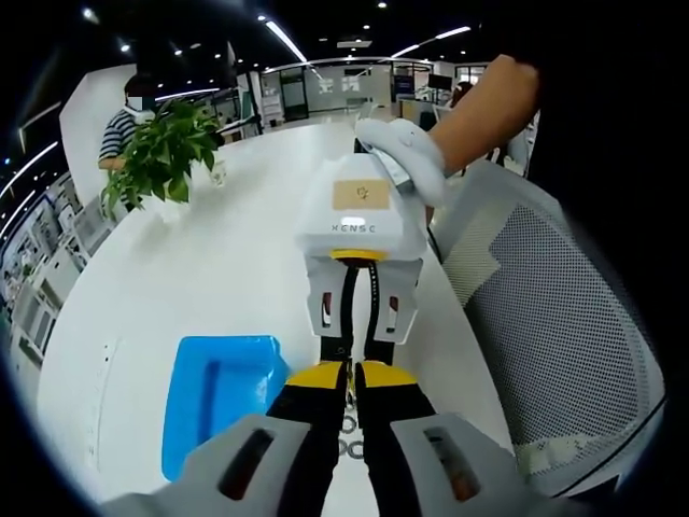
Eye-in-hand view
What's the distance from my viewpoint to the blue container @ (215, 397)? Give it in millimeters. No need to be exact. 187 mm
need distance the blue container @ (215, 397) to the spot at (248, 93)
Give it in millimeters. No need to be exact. 1952 mm
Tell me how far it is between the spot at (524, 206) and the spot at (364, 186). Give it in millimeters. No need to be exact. 251 mm
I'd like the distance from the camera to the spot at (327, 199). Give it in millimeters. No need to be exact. 100 mm
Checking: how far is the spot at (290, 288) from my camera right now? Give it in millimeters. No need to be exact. 311 mm
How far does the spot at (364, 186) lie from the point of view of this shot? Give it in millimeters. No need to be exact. 99 mm
